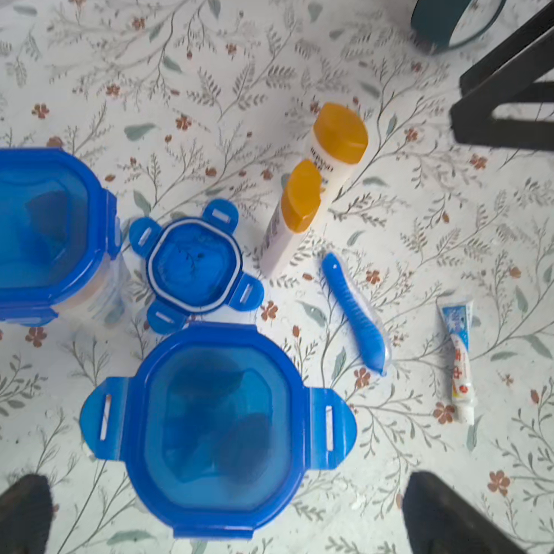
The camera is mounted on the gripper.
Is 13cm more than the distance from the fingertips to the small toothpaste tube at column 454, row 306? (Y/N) N
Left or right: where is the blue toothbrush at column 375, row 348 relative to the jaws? right
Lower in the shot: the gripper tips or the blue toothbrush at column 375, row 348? the gripper tips
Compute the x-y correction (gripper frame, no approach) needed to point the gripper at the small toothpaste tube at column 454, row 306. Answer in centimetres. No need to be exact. 19 right, 8 down
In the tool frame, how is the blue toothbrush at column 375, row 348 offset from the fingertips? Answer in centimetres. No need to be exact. 11 right, 10 down, 19 forward
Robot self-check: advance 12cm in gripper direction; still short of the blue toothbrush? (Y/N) Y
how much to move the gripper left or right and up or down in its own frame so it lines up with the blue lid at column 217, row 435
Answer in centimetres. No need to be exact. 1 left, 5 down
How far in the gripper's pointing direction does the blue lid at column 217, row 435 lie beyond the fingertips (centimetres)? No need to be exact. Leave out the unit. 6
